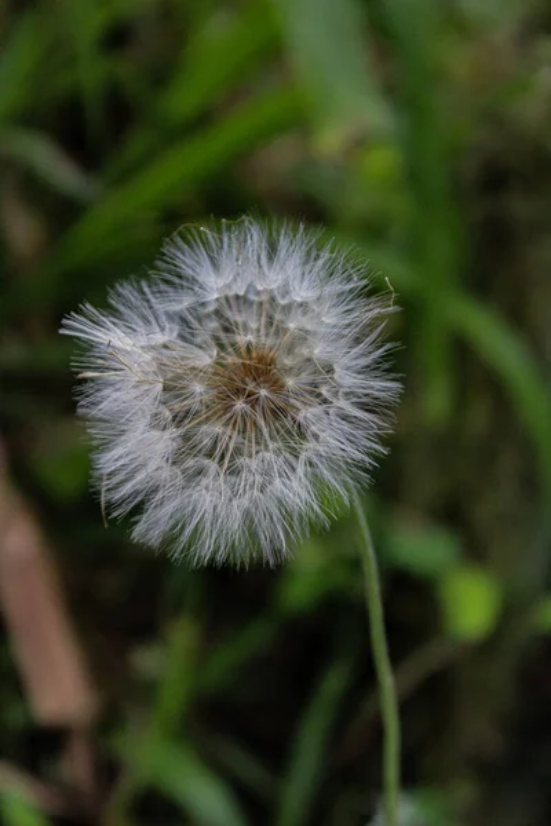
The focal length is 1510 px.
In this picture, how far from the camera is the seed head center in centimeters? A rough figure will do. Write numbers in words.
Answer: Twenty centimetres.
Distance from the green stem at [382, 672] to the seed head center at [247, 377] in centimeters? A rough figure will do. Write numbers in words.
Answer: Four centimetres.
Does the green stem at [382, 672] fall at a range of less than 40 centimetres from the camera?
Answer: Yes.
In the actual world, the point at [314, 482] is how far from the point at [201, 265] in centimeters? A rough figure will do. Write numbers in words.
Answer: Four centimetres.
